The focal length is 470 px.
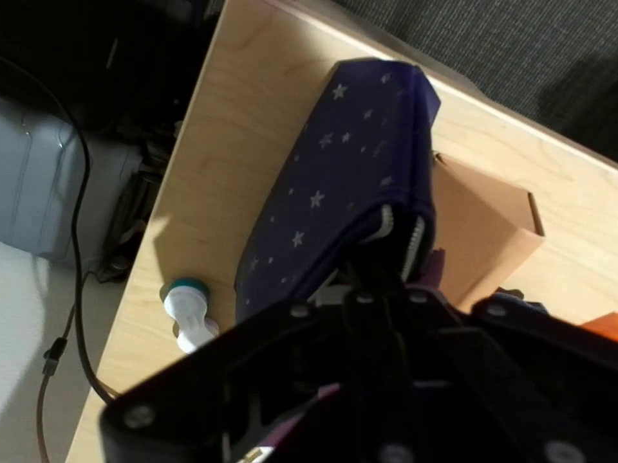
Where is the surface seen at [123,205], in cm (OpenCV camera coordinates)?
(-38.7, -5.4, 96.1)

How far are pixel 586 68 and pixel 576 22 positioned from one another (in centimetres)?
9.7

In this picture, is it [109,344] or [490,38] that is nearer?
[109,344]

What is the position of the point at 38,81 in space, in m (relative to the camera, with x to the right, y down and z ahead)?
(-0.451, -0.249, 0.762)

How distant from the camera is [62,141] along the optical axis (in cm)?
85.2

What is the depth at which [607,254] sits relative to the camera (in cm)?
32.0

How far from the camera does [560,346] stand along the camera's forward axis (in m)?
0.11

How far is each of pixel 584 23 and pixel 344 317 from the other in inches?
41.41

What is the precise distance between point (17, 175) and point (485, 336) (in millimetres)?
995

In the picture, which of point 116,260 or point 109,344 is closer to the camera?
point 109,344

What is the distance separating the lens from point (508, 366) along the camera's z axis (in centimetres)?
9.5

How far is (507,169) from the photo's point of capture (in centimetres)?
28.1

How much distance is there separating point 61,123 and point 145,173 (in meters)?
0.17

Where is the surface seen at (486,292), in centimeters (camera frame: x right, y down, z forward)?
(9.2, 3.1, 25.0)

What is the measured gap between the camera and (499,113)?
0.26 m

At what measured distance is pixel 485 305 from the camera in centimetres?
12.5

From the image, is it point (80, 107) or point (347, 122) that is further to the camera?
point (80, 107)

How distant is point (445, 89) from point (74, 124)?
0.76m

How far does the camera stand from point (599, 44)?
955 millimetres

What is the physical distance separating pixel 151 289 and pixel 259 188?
11.4 cm

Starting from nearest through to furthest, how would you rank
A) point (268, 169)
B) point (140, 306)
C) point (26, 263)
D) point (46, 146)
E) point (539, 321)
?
point (539, 321) < point (268, 169) < point (140, 306) < point (46, 146) < point (26, 263)

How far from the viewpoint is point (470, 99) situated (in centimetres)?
25.7

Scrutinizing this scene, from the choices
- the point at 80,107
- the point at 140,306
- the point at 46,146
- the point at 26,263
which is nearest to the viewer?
the point at 140,306
